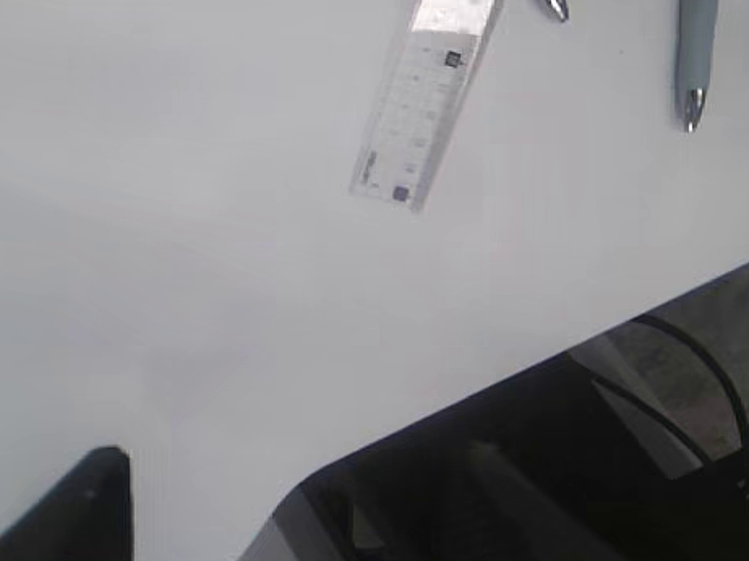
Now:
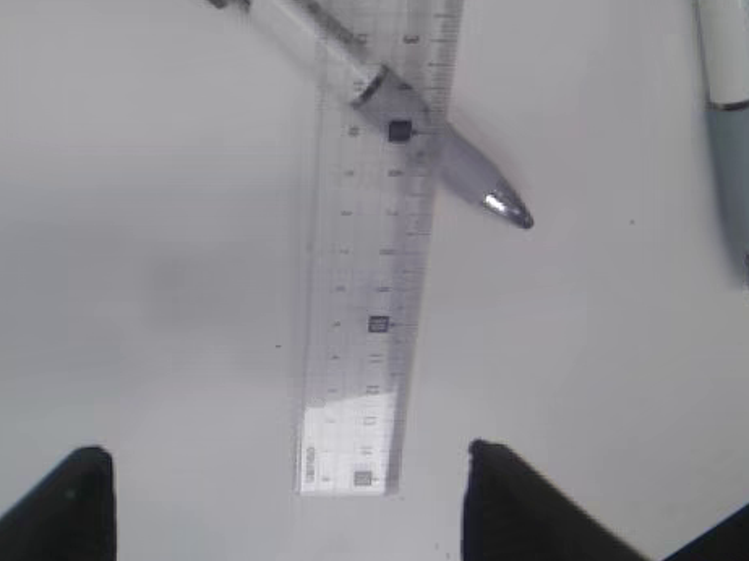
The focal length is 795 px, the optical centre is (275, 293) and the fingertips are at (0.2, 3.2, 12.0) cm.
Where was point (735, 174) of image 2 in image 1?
[692, 27]
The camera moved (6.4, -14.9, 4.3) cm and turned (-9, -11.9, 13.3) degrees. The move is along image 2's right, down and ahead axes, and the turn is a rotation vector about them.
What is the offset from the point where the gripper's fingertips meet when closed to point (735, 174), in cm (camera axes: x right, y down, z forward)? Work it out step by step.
Match in image 1: (692, 27)
Lens distortion: small
Without the rotation = (692, 27) rotated by (9, 11.9, -13.3) degrees = (870, -308)
Disparity in y = -308 − 174 = -482 px
Pixels from centre = -308 − 293 = -601 px
Depth = (focal length × move down − pixels from centre × move ahead) ÷ disparity = (795 × (-14.9) − (-601) × 4.3) ÷ (-482) = (-11845.5 − (-2584.3)) ÷ (-482) = -9261.2 ÷ (-482) = 19.2 cm
Right of the camera ≈ 11.0 cm
Down from the camera ≈ -2.8 cm
From the fingertips = (right, down, depth) − fingertips = (11.0, -2.8, 19.2) − (0.2, 3.2, 12.0) = (10.8, -6.0, 7.2) cm
Would the fingertips close on that exact spot? no
